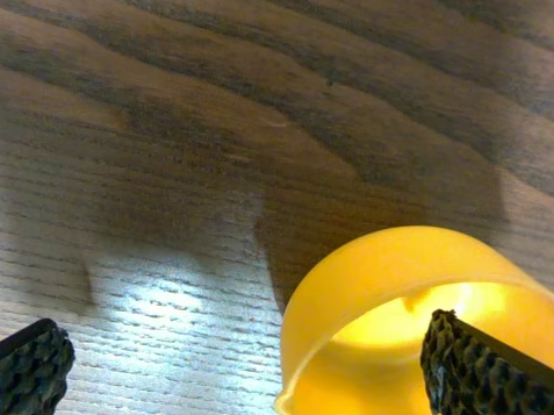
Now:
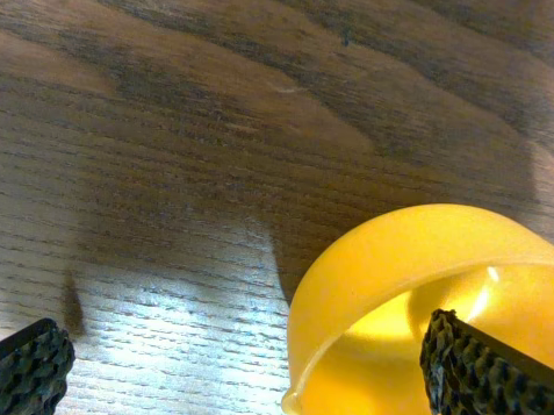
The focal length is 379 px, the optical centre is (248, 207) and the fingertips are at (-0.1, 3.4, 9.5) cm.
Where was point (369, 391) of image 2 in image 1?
[357, 395]
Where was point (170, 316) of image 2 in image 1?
[174, 326]
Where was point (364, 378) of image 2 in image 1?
[350, 383]
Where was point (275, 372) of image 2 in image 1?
[271, 378]
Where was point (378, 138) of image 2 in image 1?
[361, 166]
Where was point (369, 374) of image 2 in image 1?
[355, 380]
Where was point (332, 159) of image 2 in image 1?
[320, 185]
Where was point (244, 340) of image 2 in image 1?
[242, 348]
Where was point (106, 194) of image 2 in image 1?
[116, 217]
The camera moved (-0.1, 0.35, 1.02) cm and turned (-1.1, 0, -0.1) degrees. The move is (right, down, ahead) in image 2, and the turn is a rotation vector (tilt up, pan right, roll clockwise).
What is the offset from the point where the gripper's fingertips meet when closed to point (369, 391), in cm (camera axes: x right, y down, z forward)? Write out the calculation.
Same point in image 1: (357, 395)
Lens distortion: small, but the shift is too small to rely on once the turn is undone
Depth ≈ 9.7 cm
Right of the camera = (x − centre x) × depth ÷ focal length = (369 − 248) × 9.7 ÷ 379 = 3.1 cm
Down from the camera = (y − centre y) × depth ÷ focal length = (391 − 207) × 9.7 ÷ 379 = 4.7 cm
Offset = (right, down, depth) − fingertips = (3.1, 4.7, 9.7) − (-0.1, 3.4, 9.5) = (3.2, 1.3, 0.2) cm
Between the fingers? maybe
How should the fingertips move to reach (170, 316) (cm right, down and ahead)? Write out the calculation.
Same point in image 1: (174, 326)
Lens distortion: small
With the camera's turn undone = (174, 326) rotated by (1.1, 0, 0.1) degrees = (174, 318)
Disparity in x = 174 − 170 = 4 px, too small to triangulate
Depth ≈ 10.1 cm
Right of the camera = (x − centre x) × depth ÷ focal length = (170 − 248) × 10.1 ÷ 379 = -2.1 cm
Down from the camera = (y − centre y) × depth ÷ focal length = (316 − 207) × 10.1 ÷ 379 = 2.9 cm
Offset = (right, down, depth) − fingertips = (-2.1, 2.9, 10.1) − (-0.1, 3.4, 9.5) = (-2.0, -0.5, 0.6) cm
Between the fingers? maybe
